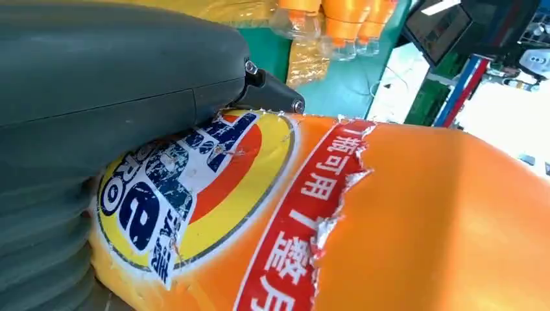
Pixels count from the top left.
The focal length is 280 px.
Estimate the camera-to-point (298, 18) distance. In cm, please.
About 35.0 cm.
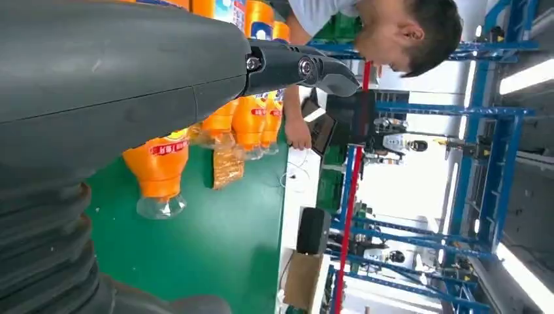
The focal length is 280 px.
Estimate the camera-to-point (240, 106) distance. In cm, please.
About 53.6 cm.
